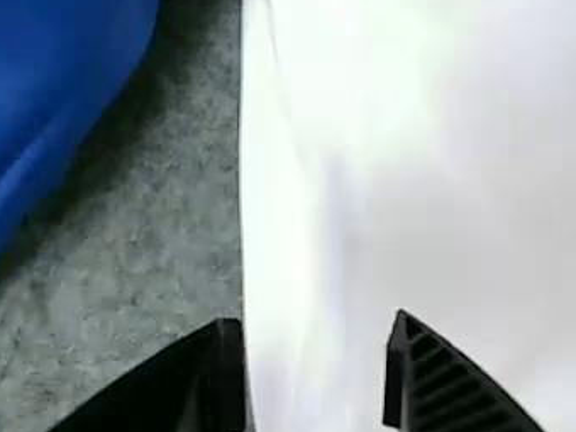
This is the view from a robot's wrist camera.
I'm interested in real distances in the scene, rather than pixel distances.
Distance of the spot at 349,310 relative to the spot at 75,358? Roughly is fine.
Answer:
around 6 cm
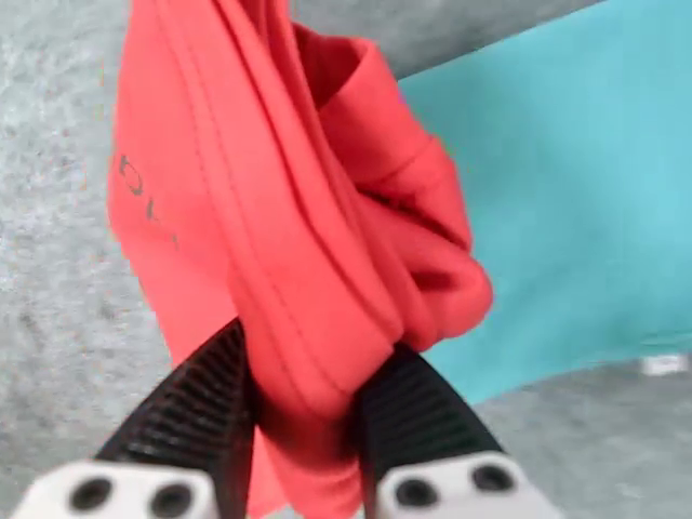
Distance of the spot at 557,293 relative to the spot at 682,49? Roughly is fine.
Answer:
around 9 cm
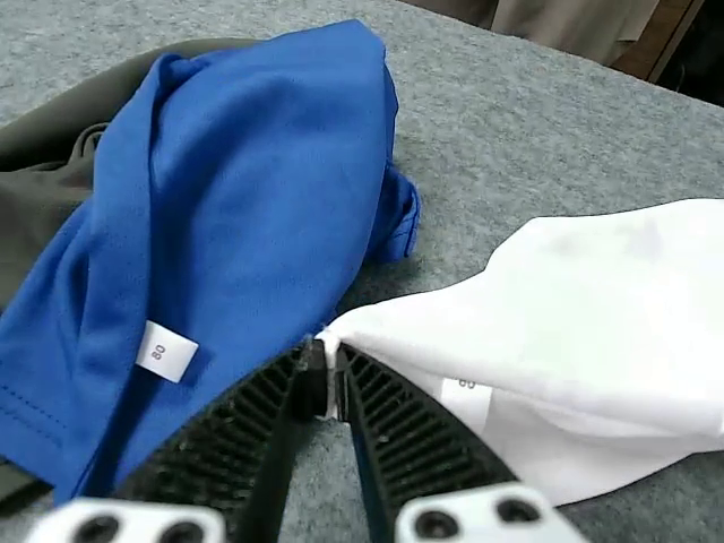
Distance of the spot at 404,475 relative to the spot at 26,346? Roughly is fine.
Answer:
around 16 cm
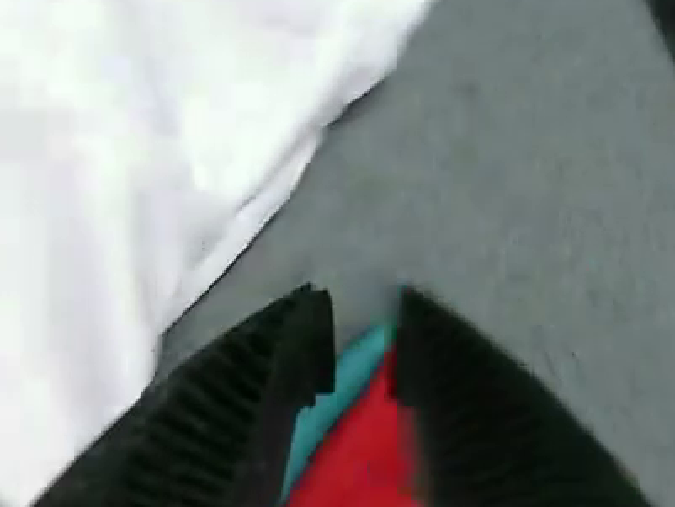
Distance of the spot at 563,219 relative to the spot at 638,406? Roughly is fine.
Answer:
around 11 cm
